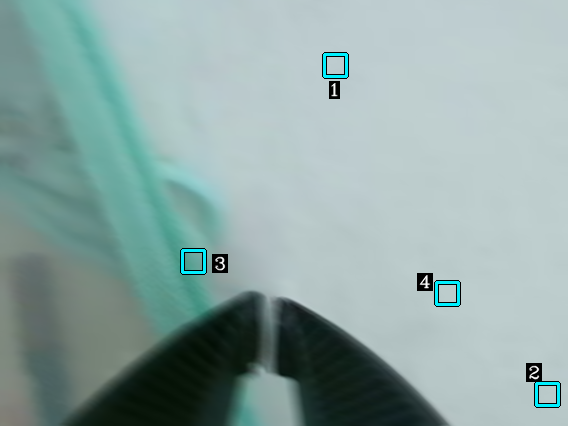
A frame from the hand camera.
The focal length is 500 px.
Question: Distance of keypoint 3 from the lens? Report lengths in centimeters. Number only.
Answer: 15.2

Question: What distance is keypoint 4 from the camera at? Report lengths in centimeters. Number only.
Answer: 15.1

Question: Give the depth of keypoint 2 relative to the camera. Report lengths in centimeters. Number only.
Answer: 15.1

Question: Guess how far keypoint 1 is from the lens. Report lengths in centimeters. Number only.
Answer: 14.7

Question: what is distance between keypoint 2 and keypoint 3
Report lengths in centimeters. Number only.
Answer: 11.4

